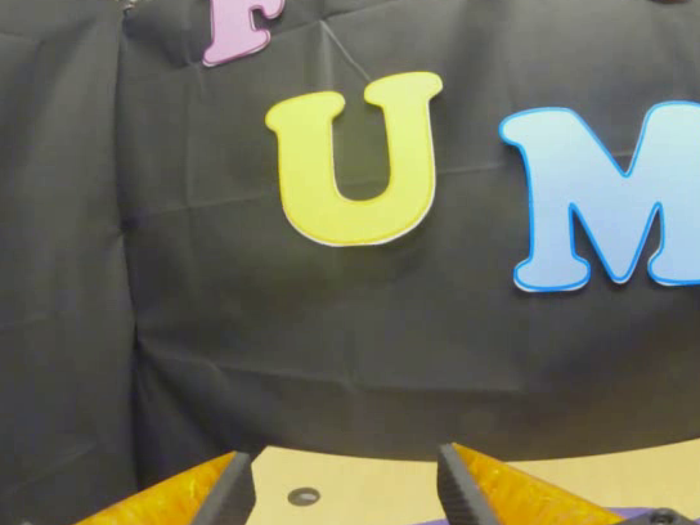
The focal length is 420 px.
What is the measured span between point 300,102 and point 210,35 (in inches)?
16.52

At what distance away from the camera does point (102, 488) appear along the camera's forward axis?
76.9 cm

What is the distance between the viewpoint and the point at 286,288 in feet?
2.701

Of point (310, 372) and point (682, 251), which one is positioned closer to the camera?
point (682, 251)

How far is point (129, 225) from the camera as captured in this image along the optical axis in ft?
3.326

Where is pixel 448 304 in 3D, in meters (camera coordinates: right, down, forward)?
(0.171, 0.082, 0.697)

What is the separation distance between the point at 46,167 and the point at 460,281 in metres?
0.995

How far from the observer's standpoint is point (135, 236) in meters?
1.005

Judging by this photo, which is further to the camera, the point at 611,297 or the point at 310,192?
the point at 310,192

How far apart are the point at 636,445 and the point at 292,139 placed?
0.966 metres

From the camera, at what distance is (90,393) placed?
2.742 ft

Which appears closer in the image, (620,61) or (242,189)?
(620,61)

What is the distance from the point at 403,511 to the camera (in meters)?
0.565

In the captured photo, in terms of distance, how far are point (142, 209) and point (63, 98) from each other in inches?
17.36

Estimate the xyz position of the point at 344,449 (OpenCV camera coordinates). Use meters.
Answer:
(-0.011, 0.449, 0.789)

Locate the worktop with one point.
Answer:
(678,471)

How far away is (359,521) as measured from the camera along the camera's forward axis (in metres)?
0.547

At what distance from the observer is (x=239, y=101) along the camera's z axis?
0.860 m
